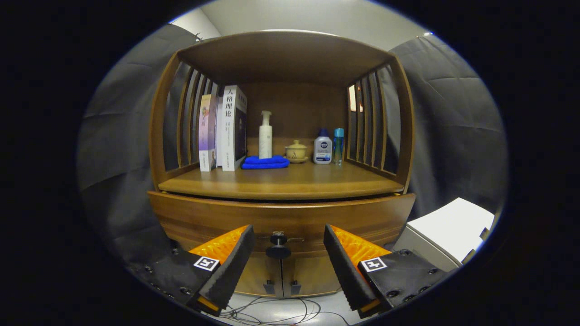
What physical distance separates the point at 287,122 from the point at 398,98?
41.2 cm

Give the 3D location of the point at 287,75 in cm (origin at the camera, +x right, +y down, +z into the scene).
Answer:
(-2.5, -39.3, 44.4)

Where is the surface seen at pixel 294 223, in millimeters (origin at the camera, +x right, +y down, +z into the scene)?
(1, 94, 211)

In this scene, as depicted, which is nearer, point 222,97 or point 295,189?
point 295,189

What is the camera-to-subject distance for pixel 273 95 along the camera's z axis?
1.710ft

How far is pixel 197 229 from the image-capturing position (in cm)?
20.5

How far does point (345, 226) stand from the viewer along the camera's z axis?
220mm

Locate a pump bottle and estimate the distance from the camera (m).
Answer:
(265,135), 0.456 m

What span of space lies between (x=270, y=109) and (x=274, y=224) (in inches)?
19.28

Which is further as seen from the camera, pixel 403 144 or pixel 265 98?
pixel 265 98

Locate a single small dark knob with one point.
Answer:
[278,246]

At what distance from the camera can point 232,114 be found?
340 mm

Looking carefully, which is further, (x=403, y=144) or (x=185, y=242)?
(x=403, y=144)

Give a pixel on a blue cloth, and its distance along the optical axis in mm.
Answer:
(268, 160), 416 mm

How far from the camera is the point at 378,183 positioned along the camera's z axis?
0.28 metres

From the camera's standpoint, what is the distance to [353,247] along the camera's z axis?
95 millimetres

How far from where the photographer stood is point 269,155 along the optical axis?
18.56 inches

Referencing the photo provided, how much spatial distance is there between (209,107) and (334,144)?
43.1 centimetres

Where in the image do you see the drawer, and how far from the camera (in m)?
(281, 222), 0.209 m

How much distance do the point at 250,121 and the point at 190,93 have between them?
10.85 inches

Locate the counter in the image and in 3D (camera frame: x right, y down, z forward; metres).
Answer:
(281, 185), at (-0.024, 0.037, 0.280)

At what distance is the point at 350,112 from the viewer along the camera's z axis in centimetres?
52.7
